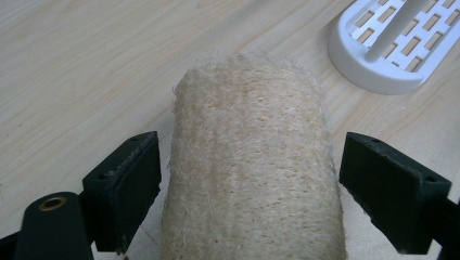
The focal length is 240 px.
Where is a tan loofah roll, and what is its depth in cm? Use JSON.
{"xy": [253, 208], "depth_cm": 6.0}
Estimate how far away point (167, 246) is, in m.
0.067
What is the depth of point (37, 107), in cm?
13.9
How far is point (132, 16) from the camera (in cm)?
17.0
